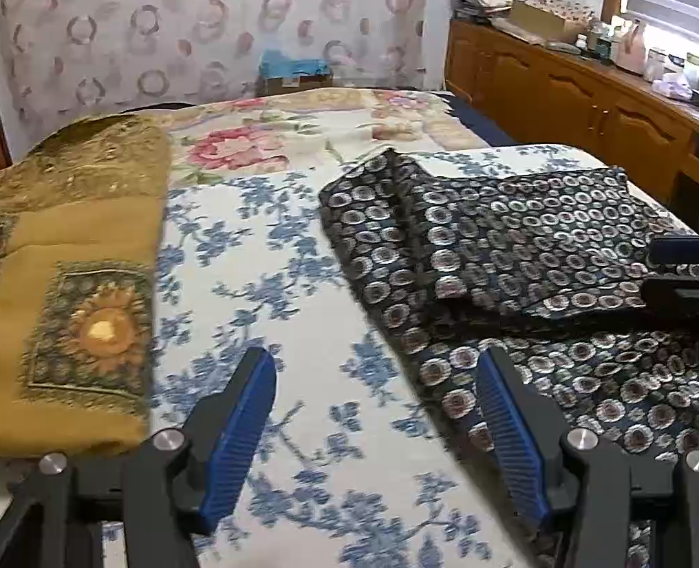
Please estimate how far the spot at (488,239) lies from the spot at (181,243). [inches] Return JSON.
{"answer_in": 9.3}
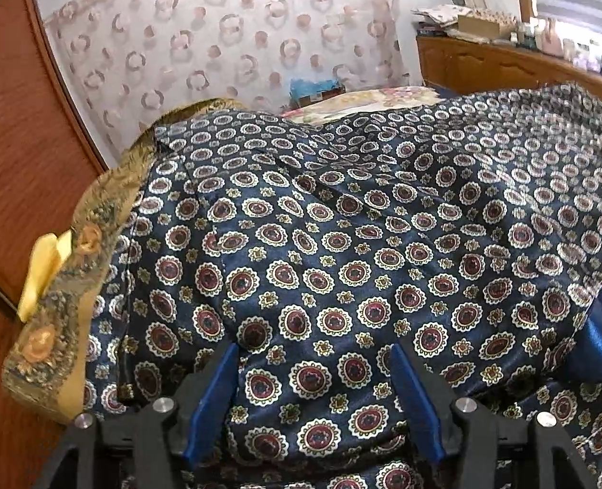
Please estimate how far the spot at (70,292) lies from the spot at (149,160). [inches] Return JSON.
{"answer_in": 5.7}
